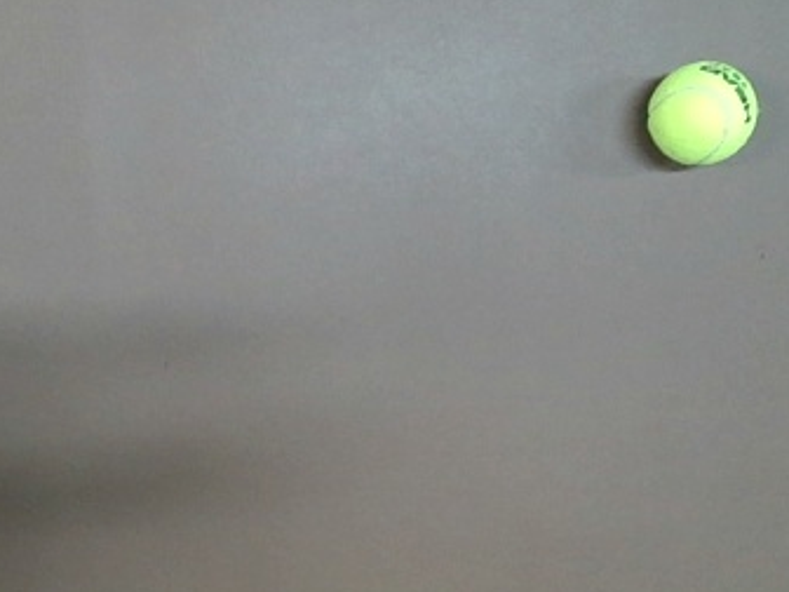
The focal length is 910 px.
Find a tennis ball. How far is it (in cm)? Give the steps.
Pixel: (700, 111)
Edge pixels: (703, 62), (703, 165)
Apparent size = 165 - 62 = 103 px
Actual size ≈ 6.6 cm
Distance = focal length * actual size / apparent size = 910 * 6.6 / 103 = 58.3 cm
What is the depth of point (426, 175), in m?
0.64
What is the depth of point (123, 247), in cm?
64.3
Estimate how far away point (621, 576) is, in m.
0.69
